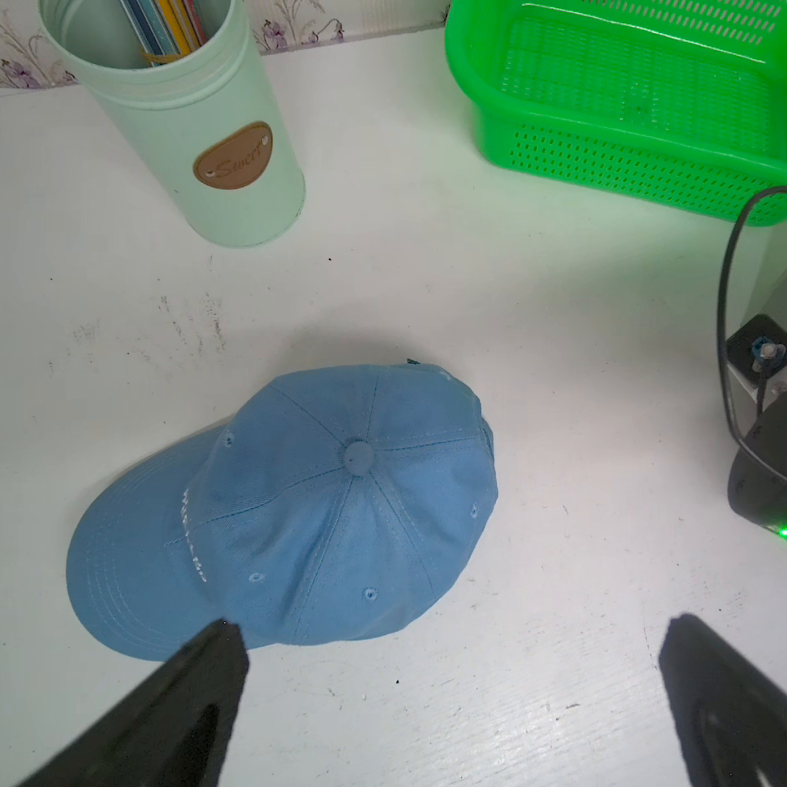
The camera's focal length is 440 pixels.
**How far up or down in the gripper frame must the TCP shift to be aligned with the mint pencil cup located at 201,135 (centimeters)? A rough figure will do.**
up by 10 cm

**Given the wrist camera frame, should the end effector be moved up or down to point directly at the green basket located at 653,162?**
up

**What forward advance puts the fingertips level with the blue baseball cap located at 311,517 (centimeters)? A rough figure will do.**
11 cm

**Measure the sideways offset of the mint pencil cup located at 201,135 from the jaws. Measure in centimeters. A rough figure will do.**
left by 16 cm

**How far back from the lens is the mint pencil cup located at 201,135 (centimeters)? A rough figure will do.**
27 cm

**Which way is the blue baseball cap located at 311,517 from the fingertips, left or right, and how far (centimeters)? A rough figure will do.**
left by 7 cm

**How far is the green basket located at 653,162 from me, looking through this camera (centimeters)? A rough figure will do.**
36 cm

**Is the green basket located at 653,162 right of the gripper or left of it?**
right

